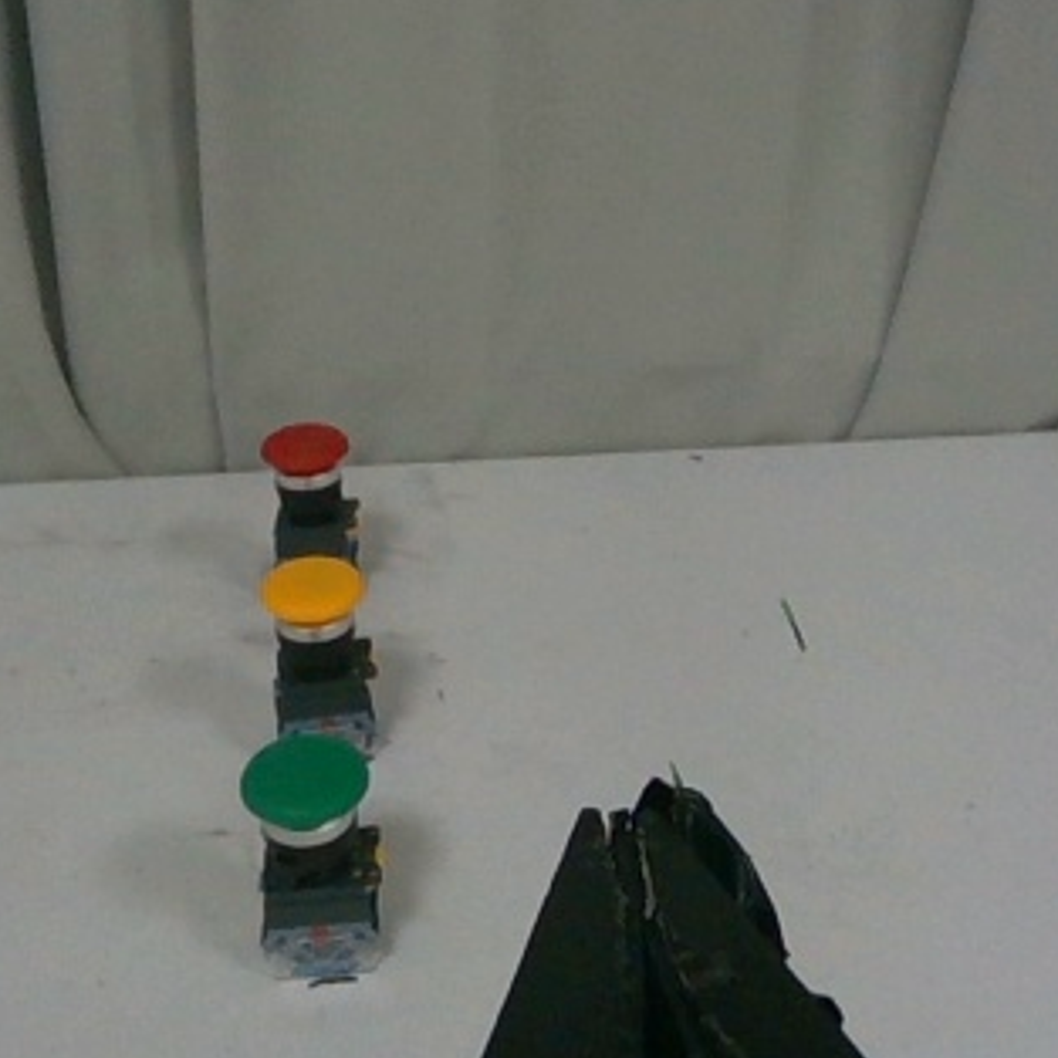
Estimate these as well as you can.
Would a person facing the camera need to reach to their left to get the red button at <309, 447>?
No.
Should the operator aim the camera further right or left to push the red button at <309, 447> out of the frame sooner?
Right.
After mirroring the image top-to-bottom, is the green button at <302, 785> on the left or right side?
Left.
Would the green button at <302, 785> be on the left or right hand side of a person facing the camera head-on?
Right.
